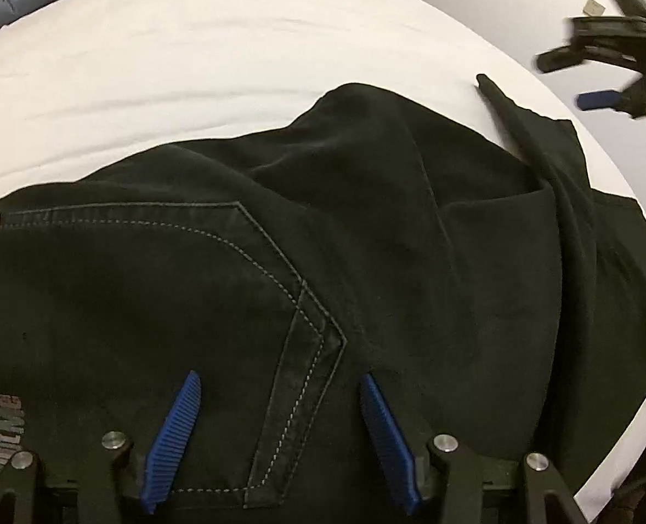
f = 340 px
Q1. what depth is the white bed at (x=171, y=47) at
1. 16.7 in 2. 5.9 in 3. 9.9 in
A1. 3. 9.9 in

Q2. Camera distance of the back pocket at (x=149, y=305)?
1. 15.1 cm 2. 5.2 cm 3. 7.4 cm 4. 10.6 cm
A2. 4. 10.6 cm

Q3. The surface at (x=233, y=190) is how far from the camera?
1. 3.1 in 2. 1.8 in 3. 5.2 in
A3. 3. 5.2 in

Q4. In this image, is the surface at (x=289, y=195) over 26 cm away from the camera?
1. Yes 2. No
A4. 2. No

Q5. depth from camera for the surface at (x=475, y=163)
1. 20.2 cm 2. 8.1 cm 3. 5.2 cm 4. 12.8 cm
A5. 1. 20.2 cm

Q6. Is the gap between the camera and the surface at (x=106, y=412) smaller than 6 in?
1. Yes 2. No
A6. 1. Yes

